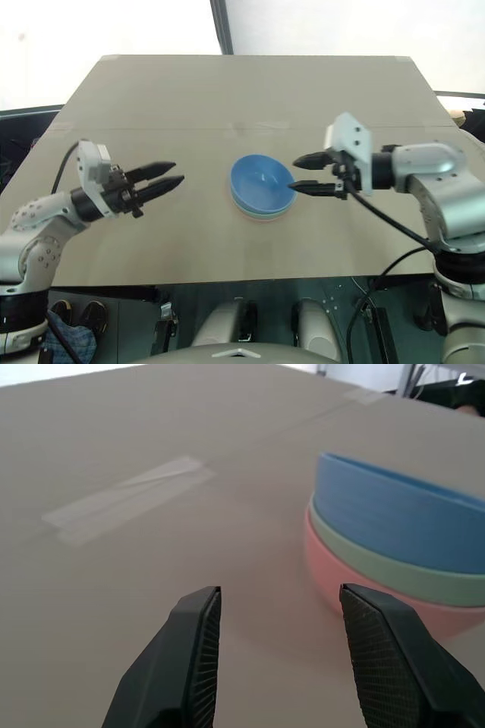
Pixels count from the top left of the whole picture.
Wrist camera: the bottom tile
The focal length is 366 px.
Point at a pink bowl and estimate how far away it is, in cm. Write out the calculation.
Position in the image: (328, 571)
Opposite edges: (306, 555), (474, 625)
Span in pixels = √((474 - 306)² + (625 - 555)²) = 182 px
True span ≈ 10.6 cm
Distance from the camera = focal length · true span / span in pixels = 366 · 10.6 / 182 = 21.3 cm
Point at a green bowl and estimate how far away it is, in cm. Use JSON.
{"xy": [414, 574], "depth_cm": 18.7}
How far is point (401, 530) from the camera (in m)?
0.179
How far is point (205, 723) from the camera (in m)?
0.070
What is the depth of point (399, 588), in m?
0.200
